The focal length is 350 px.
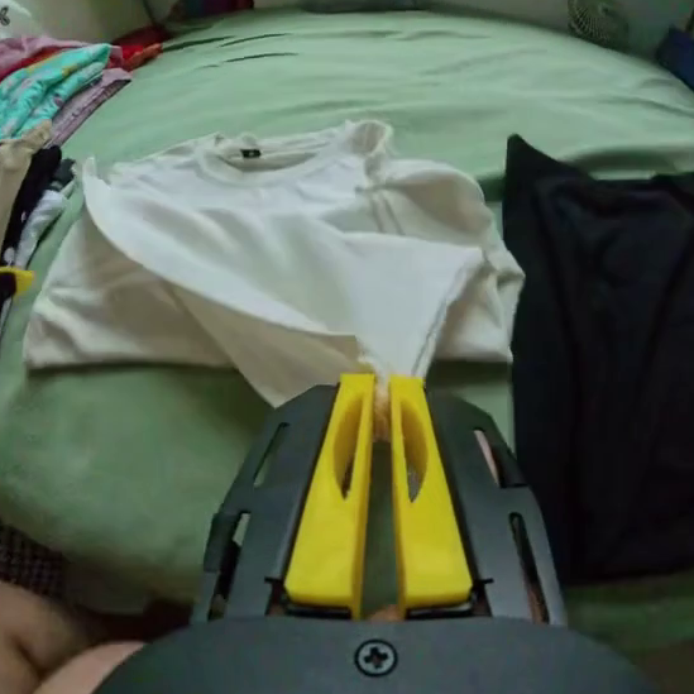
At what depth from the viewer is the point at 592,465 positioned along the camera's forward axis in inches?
6.57

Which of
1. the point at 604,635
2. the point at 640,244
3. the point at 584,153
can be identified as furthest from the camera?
the point at 584,153

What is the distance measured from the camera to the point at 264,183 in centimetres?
35.0

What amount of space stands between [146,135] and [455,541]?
2.220ft

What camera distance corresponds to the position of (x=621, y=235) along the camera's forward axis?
259 mm

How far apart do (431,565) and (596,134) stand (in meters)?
0.587

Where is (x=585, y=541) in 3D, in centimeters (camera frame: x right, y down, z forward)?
(13.4, 10.8, 14.9)

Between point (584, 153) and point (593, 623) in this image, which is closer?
point (593, 623)

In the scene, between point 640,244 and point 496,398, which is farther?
point 640,244

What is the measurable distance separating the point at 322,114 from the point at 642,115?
23.74 inches

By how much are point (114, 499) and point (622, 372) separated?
38.1 centimetres

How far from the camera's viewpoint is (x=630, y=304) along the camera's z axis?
22.6 centimetres

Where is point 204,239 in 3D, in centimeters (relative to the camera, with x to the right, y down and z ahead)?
(-10.9, -8.2, 25.4)

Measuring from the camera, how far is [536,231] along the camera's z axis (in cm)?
26.7

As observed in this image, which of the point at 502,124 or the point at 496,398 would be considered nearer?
the point at 496,398

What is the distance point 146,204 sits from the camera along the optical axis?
283 mm

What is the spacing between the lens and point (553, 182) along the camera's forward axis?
0.915ft

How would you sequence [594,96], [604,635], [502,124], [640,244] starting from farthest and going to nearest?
[594,96] → [502,124] → [640,244] → [604,635]

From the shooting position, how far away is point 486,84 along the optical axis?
18.76 inches

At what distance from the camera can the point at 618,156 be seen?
32.3cm

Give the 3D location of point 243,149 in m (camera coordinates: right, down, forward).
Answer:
(-0.124, -0.230, 0.375)

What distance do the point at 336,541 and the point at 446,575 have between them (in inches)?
0.91

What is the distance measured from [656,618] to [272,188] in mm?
514
